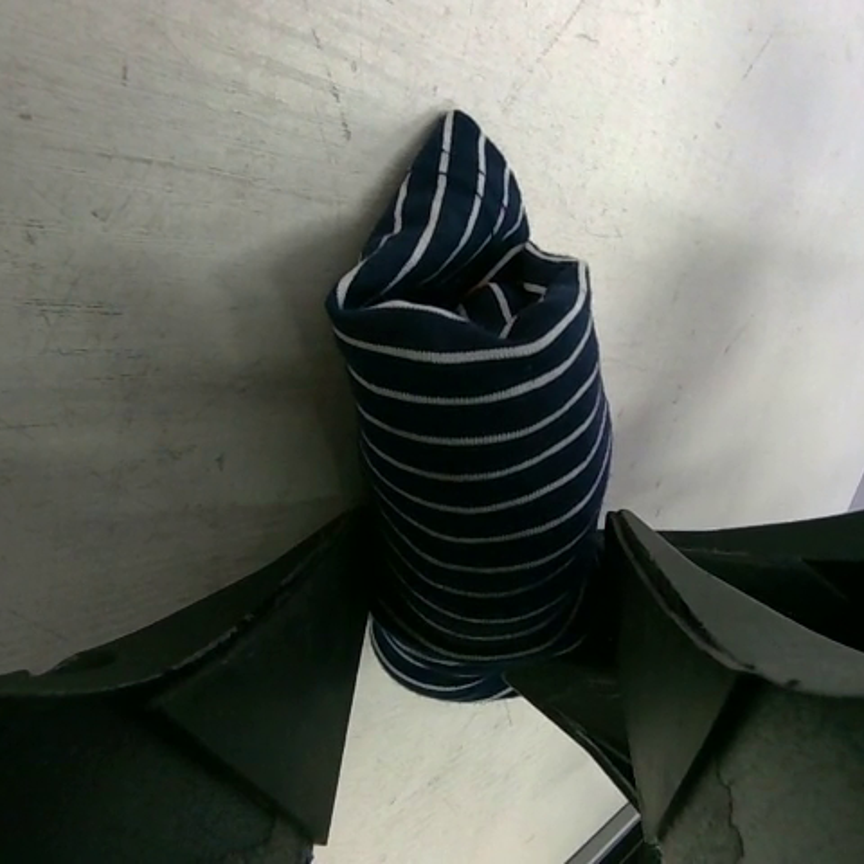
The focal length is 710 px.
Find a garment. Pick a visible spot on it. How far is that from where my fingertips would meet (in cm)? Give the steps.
Where the fingertips would meet: pixel (490, 521), depth ≈ 14.9 cm
Garment: pixel (465, 324), depth ≈ 10.3 cm
Ahead = object depth − fingertip depth = 10.3 − 14.9 = -4.6 cm
Right of the fingertips ≈ -0.2 cm
Down from the fingertips ≈ -3.4 cm
Straight-line distance = √(ahead² + right² + down²) = √((-4.6)² + (-0.2)² + (-3.4)²) = 5.7 cm
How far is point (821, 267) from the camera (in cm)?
31.5
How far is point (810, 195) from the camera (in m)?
0.273
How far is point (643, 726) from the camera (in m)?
0.109
